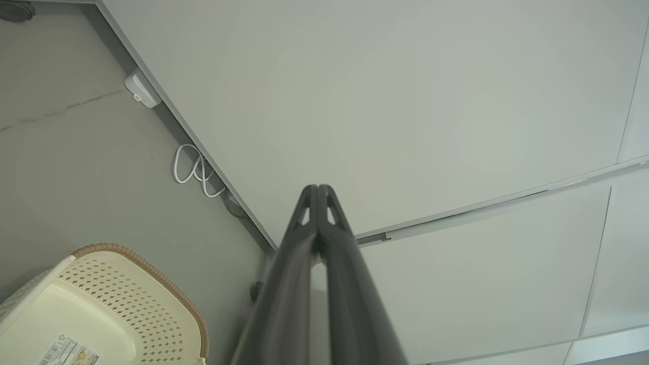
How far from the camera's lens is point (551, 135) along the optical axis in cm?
69.8

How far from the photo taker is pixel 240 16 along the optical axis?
1.866 feet

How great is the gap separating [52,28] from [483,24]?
967 millimetres

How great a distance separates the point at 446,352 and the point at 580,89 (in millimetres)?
1490

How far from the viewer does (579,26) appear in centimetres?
55.0

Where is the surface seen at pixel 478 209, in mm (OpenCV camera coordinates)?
(535, 122, 859)

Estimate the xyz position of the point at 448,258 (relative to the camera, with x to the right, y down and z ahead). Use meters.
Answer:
(0.496, 0.339, 0.984)

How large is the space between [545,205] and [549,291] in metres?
0.559

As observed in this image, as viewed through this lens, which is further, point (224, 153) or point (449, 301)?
point (449, 301)

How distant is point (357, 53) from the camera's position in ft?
1.989

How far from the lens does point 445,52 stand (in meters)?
0.599

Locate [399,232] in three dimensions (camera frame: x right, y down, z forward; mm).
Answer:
(282, 219, 931)

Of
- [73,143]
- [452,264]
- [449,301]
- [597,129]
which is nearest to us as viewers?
[73,143]

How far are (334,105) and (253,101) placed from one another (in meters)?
0.221

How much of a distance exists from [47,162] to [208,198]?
41.8 cm

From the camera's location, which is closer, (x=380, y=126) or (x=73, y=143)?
(x=73, y=143)

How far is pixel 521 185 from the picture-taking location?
79.2 cm

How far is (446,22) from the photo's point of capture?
22.22 inches

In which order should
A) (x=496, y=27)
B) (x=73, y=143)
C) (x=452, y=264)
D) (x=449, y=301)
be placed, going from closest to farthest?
(x=73, y=143) → (x=496, y=27) → (x=452, y=264) → (x=449, y=301)

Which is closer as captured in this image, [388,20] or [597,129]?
[388,20]

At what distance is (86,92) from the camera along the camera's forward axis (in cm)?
54.0

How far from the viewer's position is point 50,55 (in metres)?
0.484

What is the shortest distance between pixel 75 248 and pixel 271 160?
1.578ft
